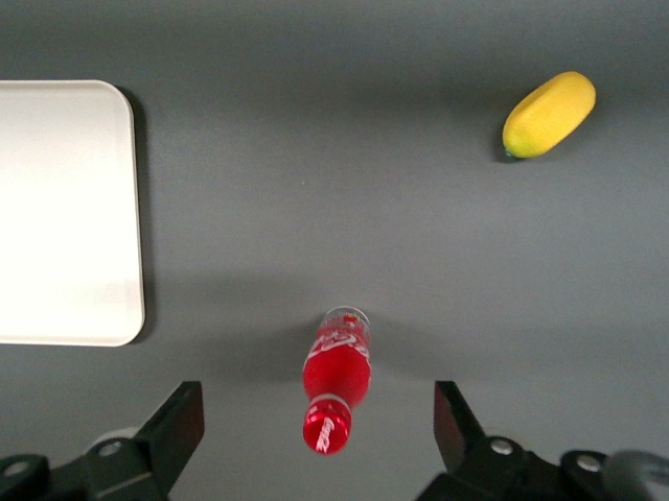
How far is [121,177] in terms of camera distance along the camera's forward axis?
1.309ft

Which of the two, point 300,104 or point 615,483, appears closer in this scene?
point 615,483

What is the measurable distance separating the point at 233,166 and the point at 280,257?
0.100 meters

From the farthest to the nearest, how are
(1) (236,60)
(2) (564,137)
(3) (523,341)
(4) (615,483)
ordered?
(3) (523,341) > (1) (236,60) > (2) (564,137) > (4) (615,483)

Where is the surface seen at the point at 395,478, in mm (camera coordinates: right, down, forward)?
(60, 246, 431)

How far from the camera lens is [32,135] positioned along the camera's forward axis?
0.398m

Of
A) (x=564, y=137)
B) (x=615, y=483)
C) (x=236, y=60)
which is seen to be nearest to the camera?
(x=615, y=483)

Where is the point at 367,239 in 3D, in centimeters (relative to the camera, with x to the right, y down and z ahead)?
(2.7, -1.1, 39.7)

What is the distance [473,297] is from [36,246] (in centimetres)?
45.1

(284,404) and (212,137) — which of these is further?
(284,404)

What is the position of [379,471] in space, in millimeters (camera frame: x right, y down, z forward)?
(43, 237, 430)

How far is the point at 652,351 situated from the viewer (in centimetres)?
40.0

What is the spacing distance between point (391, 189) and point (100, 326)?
0.334 metres

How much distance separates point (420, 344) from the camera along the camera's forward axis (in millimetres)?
409

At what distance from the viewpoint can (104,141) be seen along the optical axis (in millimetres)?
394

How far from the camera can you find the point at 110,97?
38.7 cm

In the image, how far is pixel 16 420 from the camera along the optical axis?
0.442 m

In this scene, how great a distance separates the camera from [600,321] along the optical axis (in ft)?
1.306

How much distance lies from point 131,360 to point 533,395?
1.388ft

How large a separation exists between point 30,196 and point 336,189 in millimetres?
312

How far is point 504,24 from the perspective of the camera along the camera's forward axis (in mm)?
366

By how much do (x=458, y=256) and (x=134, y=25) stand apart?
1.252ft
